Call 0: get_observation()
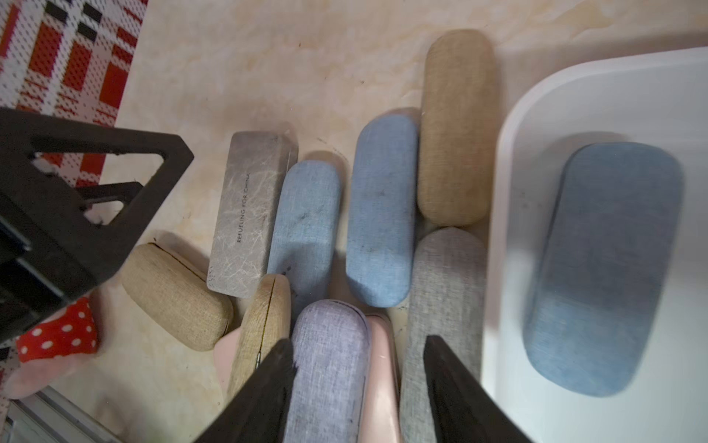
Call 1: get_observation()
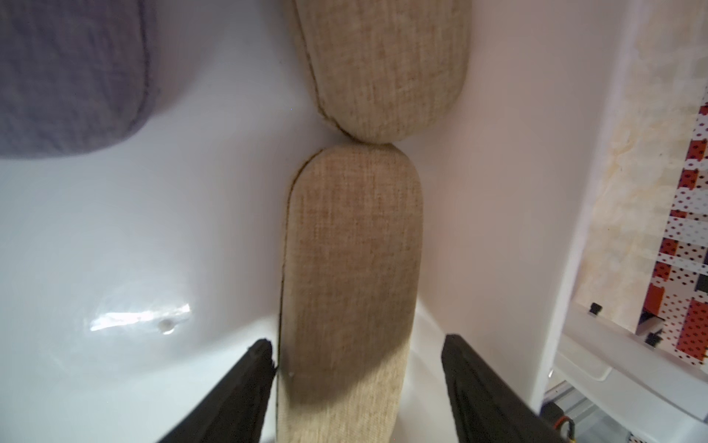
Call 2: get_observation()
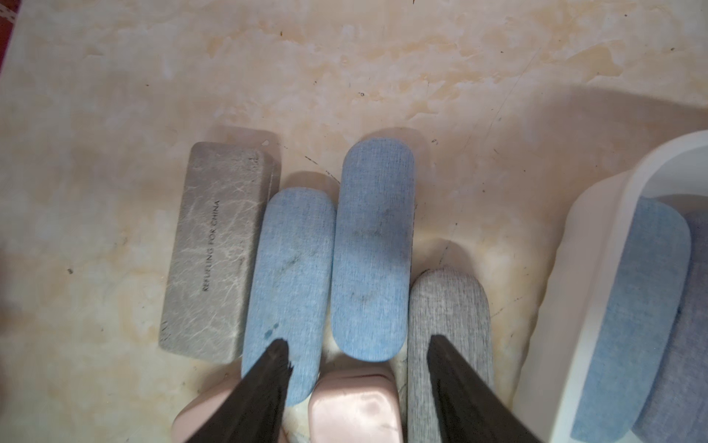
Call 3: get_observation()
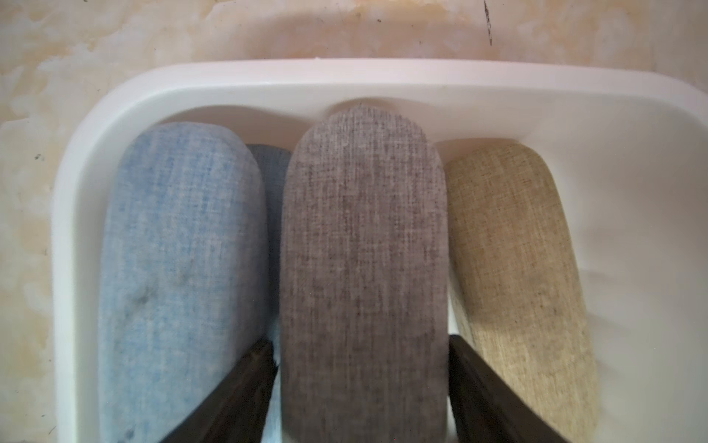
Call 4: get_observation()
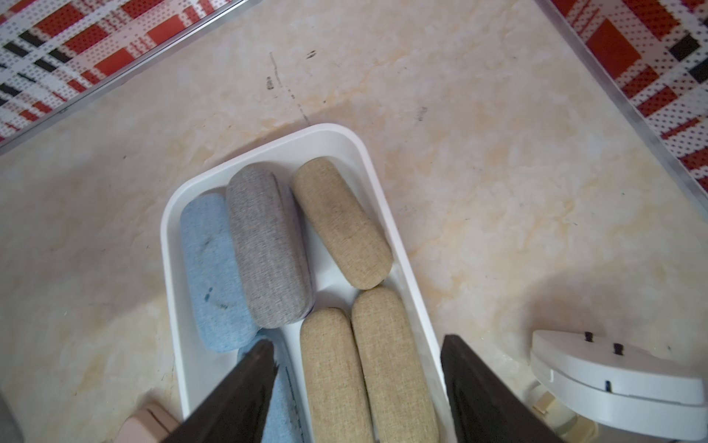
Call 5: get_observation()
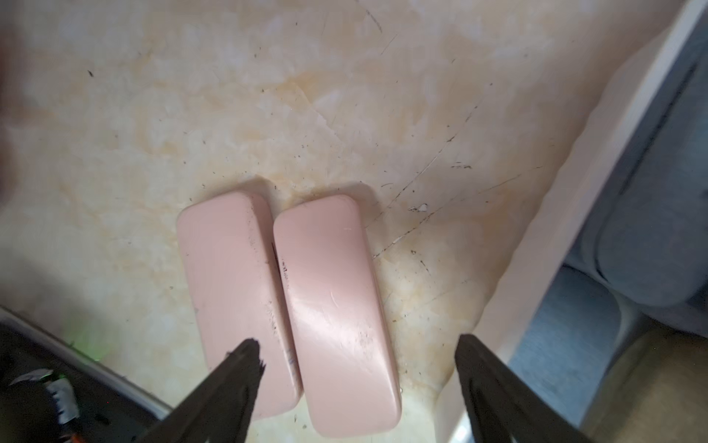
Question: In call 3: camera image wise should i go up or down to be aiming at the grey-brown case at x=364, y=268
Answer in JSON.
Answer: {"value": "up"}

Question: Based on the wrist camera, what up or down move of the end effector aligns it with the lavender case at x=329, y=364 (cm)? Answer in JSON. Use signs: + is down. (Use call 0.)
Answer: {"down_cm": 7.8}

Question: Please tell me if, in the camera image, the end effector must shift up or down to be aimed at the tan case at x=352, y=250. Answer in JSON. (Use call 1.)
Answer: {"value": "up"}

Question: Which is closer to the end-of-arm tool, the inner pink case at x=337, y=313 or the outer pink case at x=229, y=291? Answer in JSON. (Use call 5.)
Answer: {"value": "inner pink case"}

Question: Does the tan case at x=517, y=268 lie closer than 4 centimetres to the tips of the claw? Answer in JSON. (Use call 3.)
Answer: {"value": false}

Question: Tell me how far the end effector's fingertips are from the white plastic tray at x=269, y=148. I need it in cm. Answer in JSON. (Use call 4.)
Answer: {"value_cm": 24.4}

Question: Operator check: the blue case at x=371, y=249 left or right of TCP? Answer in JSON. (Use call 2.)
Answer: {"value": "right"}

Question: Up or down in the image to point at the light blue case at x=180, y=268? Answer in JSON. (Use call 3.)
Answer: {"value": "up"}

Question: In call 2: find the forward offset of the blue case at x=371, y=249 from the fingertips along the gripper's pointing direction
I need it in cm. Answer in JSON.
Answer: {"value_cm": 9.3}

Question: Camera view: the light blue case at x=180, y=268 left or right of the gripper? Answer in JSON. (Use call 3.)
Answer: {"value": "left"}

